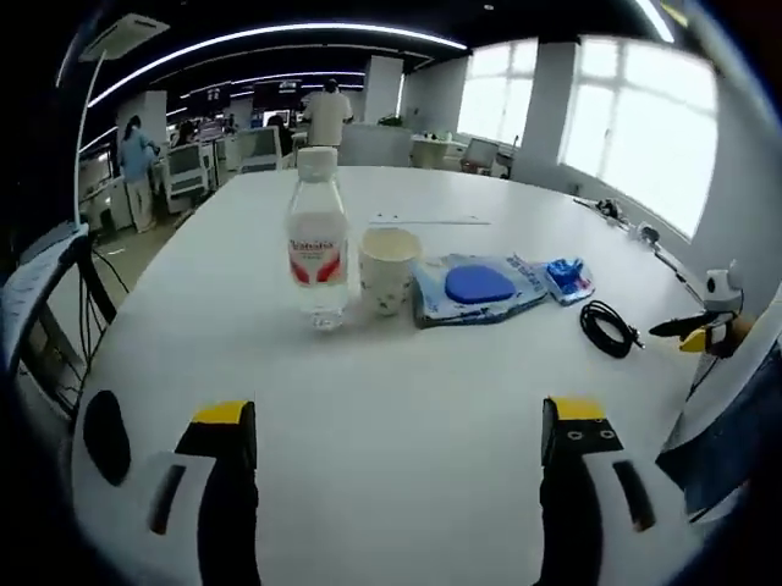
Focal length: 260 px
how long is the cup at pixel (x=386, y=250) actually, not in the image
9.4 cm
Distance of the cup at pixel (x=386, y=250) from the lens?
25.6 cm
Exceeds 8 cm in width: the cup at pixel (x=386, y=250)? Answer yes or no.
No
